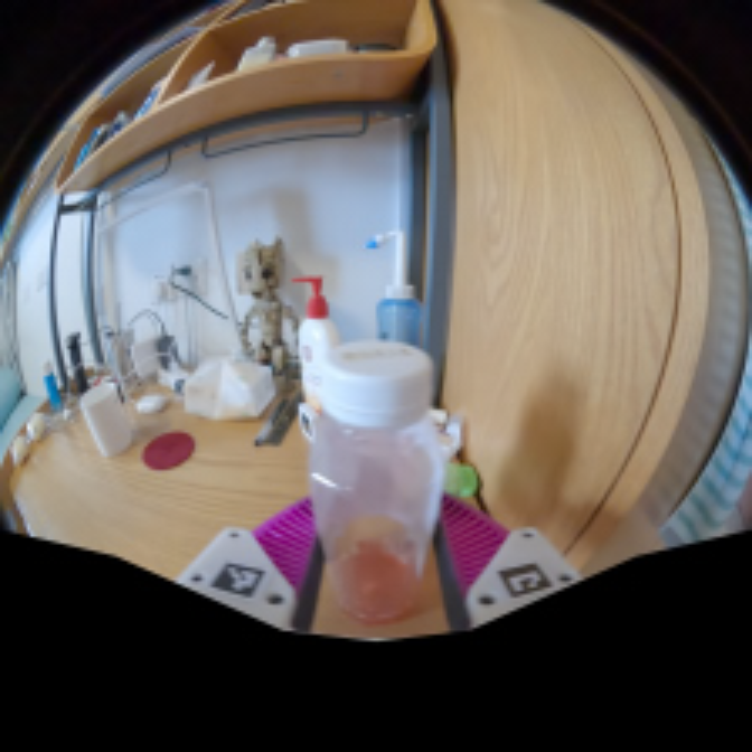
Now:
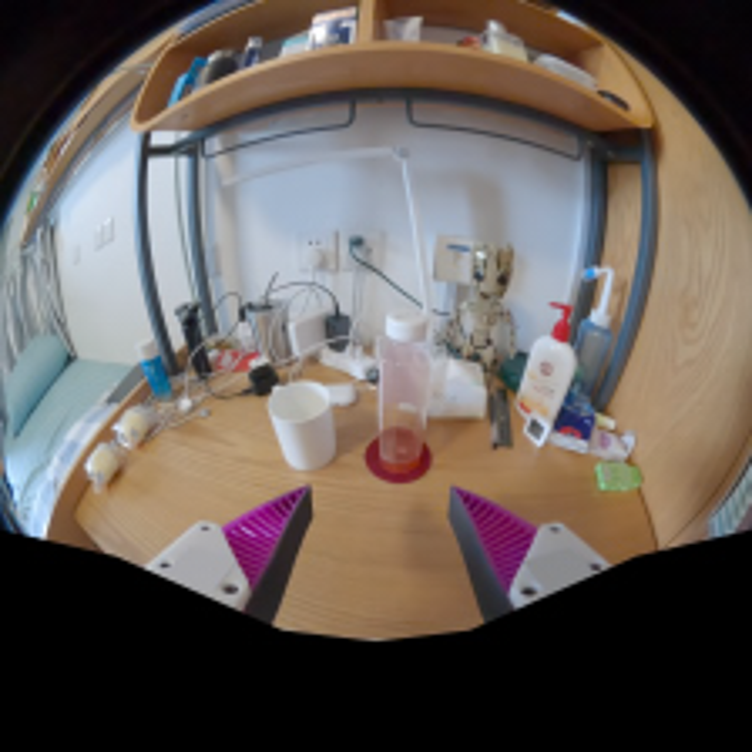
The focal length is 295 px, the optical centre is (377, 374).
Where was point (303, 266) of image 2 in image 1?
[152, 299]
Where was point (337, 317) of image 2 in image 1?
[165, 339]
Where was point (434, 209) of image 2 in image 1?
[244, 228]
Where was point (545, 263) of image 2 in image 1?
[361, 257]
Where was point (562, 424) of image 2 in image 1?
hidden
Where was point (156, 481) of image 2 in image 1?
[40, 463]
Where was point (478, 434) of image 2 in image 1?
[249, 433]
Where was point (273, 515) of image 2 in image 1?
on the gripper
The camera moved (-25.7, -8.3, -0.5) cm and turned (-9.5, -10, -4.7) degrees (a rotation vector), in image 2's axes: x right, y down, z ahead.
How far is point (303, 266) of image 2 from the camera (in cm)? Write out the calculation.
Match in image 1: (152, 299)
Lens distortion: too large to triangulate
Estimated depth ≈ 55.8 cm
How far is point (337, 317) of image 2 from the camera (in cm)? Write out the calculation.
Match in image 1: (165, 339)
Lens distortion: too large to triangulate
Estimated depth ≈ 51.5 cm
